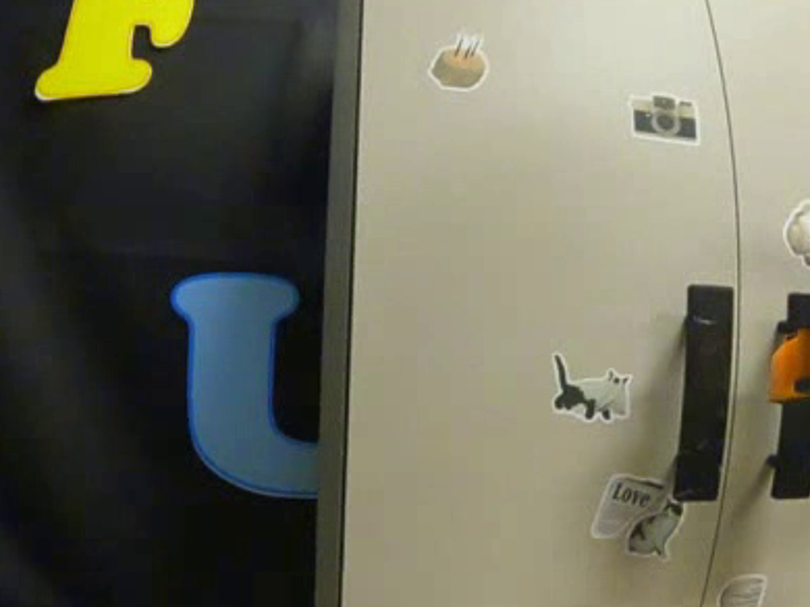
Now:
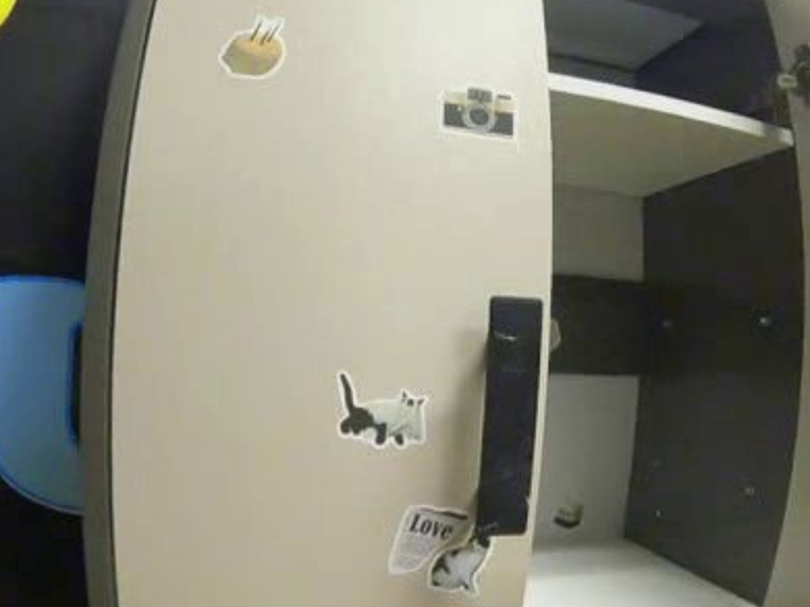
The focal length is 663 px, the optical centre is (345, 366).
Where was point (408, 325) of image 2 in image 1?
[612, 312]
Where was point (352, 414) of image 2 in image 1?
[565, 391]
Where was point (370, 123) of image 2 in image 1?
[569, 130]
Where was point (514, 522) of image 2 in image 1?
[706, 490]
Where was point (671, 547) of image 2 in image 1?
out of view
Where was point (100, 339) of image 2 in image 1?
[337, 331]
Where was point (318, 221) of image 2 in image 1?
[532, 220]
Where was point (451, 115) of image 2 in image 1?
[641, 121]
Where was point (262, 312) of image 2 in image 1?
[485, 303]
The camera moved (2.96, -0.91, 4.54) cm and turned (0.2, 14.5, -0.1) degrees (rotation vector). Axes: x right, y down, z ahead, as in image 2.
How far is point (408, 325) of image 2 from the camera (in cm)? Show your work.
Same point in image 1: (612, 312)
Lens distortion: too large to triangulate
Depth by eye ≈ 37.6 cm
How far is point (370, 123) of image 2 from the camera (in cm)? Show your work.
Same point in image 1: (569, 130)
Lens distortion: too large to triangulate
Depth by eye ≈ 36.9 cm
